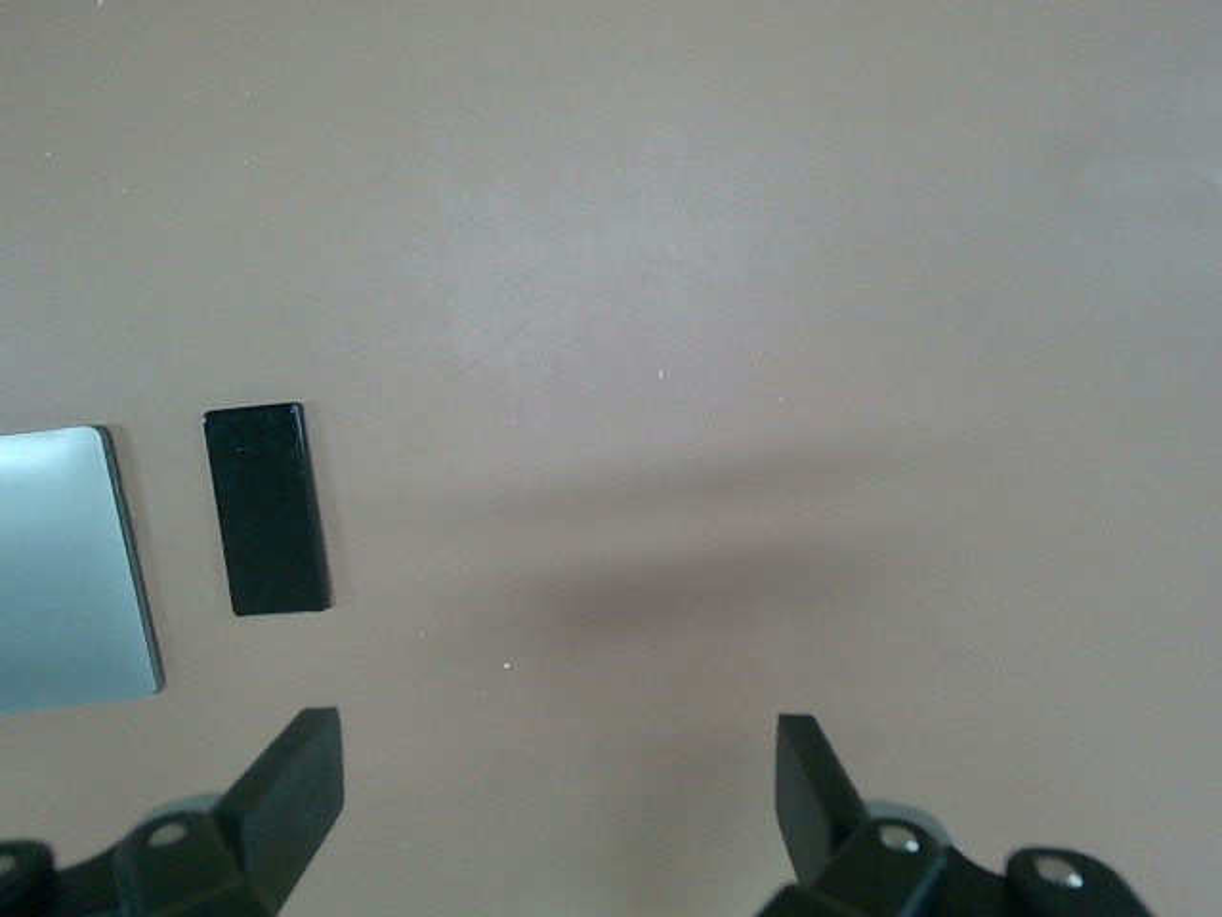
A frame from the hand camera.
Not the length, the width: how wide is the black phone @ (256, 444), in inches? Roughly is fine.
The black phone @ (256, 444): about 3 in.
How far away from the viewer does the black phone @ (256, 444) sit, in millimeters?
Somewhere near 543 mm.
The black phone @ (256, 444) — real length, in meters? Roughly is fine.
I'd guess 0.16 m.
